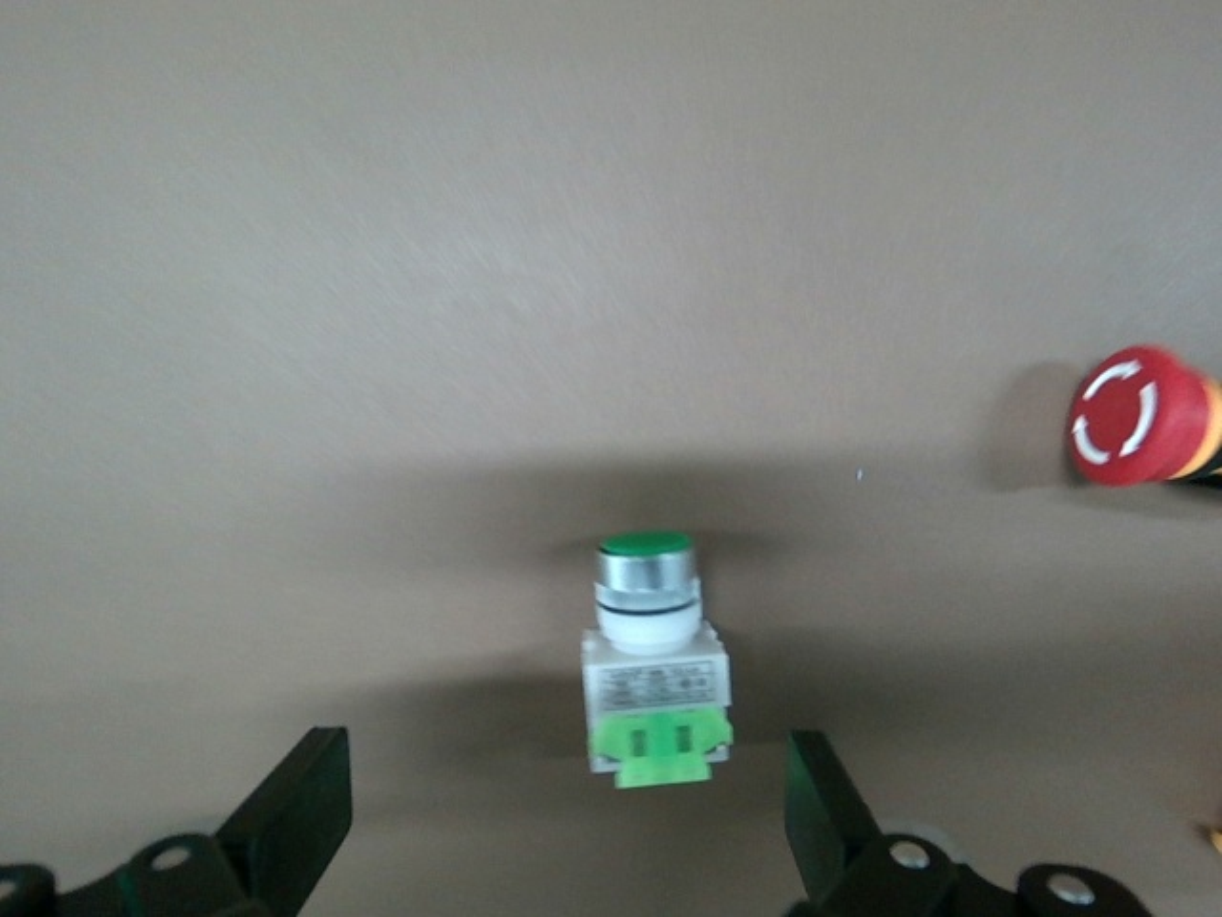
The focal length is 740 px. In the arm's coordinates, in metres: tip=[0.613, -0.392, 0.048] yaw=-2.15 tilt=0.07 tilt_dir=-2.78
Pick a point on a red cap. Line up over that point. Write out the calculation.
Red cap: pixel (1138, 415)
Spot straight below the gripper: (571, 656)
Gap right in the picture ≈ 0.152 m
Gap up in the picture ≈ 0.069 m
Picture right, in the arm's axes = (cos(yaw), sin(yaw)) = (cos(-2.15), sin(-2.15)) = (-0.547, -0.837)
Picture up, in the arm's axes = (-sin(yaw), cos(yaw)) = (0.837, -0.547)
Move = gap right * picture right + gap up * picture up = 0.152 * (-0.547, -0.837) + 0.069 * (0.837, -0.547) = (-0.025, -0.165) m
Target = tip + move = (0.613, -0.392) + (-0.025, -0.165) = (0.588, -0.557) m
Length of the move = sqrt((-0.025)^2 + (-0.165)^2) = 0.167 m
Lined up already (within 0.02 m)? 0.167 >= 0.02, so no
